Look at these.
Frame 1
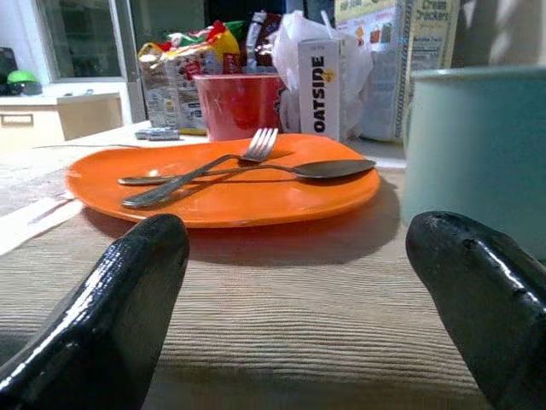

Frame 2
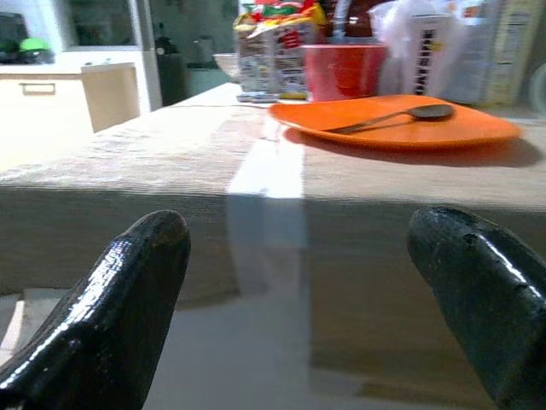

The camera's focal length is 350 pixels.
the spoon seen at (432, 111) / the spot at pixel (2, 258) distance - 40.1 cm
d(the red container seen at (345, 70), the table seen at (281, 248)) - 34.6 cm
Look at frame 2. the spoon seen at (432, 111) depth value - 37.3 cm
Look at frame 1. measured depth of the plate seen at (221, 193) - 23.6 cm
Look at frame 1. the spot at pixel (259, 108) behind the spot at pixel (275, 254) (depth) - 24.4 cm
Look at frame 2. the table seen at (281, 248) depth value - 19.7 cm
